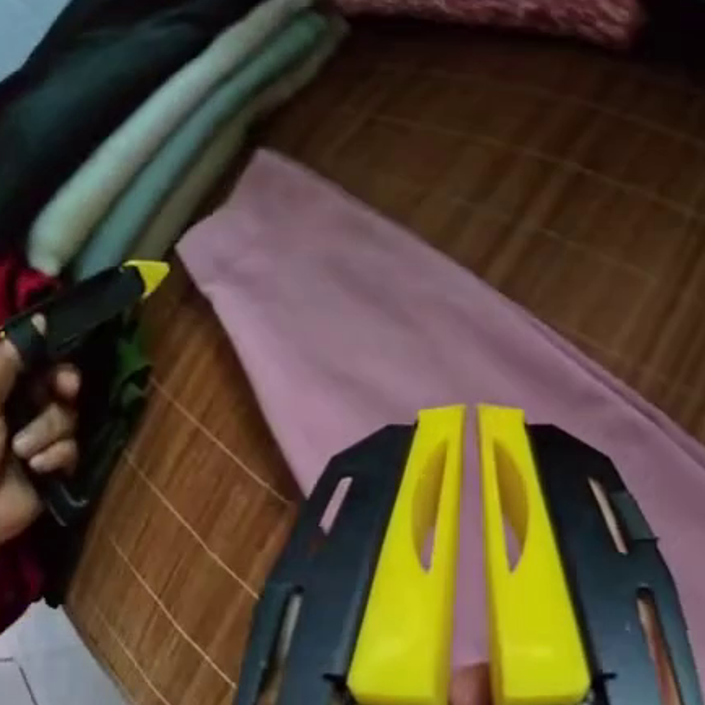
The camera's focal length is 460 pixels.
the point at (x=674, y=450) z-depth: 7.8 in
the point at (x=596, y=73) z-depth: 12.4 in
the point at (x=605, y=148) z-depth: 11.3 in
the point at (x=493, y=226) z-depth: 12.0 in
the point at (x=215, y=531) z-depth: 12.8 in
the point at (x=90, y=652) z-depth: 14.1 in
the point at (x=281, y=460) depth from viewpoint: 12.4 in
